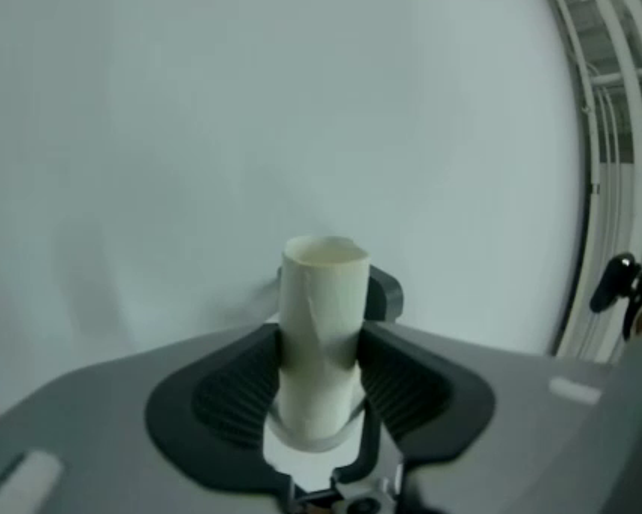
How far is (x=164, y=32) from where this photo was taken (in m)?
0.13

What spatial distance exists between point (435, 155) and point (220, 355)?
1.060ft

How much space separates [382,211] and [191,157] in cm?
22.4

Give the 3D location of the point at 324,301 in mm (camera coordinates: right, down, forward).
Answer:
(1, 19, 97)

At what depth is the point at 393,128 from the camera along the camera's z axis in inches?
9.63

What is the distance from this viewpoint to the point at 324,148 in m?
0.23

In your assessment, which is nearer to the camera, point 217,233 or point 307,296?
point 307,296

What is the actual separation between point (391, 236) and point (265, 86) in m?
0.23

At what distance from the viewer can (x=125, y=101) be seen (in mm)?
148

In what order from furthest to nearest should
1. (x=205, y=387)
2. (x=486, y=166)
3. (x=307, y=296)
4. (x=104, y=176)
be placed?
(x=486, y=166) → (x=104, y=176) → (x=307, y=296) → (x=205, y=387)

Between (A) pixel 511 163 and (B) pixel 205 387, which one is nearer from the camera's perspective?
(B) pixel 205 387

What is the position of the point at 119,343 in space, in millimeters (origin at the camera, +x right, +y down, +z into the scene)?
(-228, 111, 209)

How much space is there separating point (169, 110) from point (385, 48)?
10.64 inches

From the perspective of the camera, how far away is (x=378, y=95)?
0.23 metres

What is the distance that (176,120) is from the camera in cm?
17.4

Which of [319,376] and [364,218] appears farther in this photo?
[364,218]

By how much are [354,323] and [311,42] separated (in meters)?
0.28

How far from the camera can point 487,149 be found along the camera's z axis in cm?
29.2

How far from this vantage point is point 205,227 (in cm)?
21.3

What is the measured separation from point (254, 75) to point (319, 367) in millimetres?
261

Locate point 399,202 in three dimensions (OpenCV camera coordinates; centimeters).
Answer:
(10.0, -6.7, 27.4)

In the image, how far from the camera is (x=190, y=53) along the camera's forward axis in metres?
0.15

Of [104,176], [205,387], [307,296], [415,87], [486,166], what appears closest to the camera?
[205,387]
